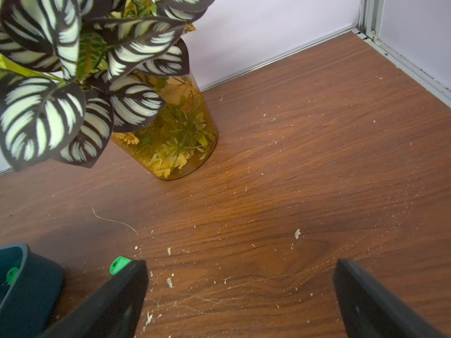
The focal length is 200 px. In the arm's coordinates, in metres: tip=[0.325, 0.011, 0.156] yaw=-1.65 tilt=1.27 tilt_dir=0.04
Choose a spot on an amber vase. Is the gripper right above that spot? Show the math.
Amber vase: pixel (171, 146)
Spot straight below the gripper: (288, 323)
Gap right in the image ≈ -0.127 m
Gap up in the image ≈ 0.198 m
Image right, in the arm's axes = (cos(yaw), sin(yaw)) = (cos(-1.65), sin(-1.65)) = (-0.079, -0.997)
Image up, in the arm's axes = (-sin(yaw), cos(yaw)) = (0.997, -0.079)
Move = gap right * image right + gap up * image up = -0.127 * (-0.079, -0.997) + 0.198 * (0.997, -0.079) = (0.207, 0.111) m
New position = tip + move = (0.325, 0.011) + (0.207, 0.111) = (0.532, 0.122) m
Distance to move = sqrt(0.207^2 + 0.111^2) = 0.235 m
Lined up (within 0.02 m)? 0.235 >= 0.02, so no
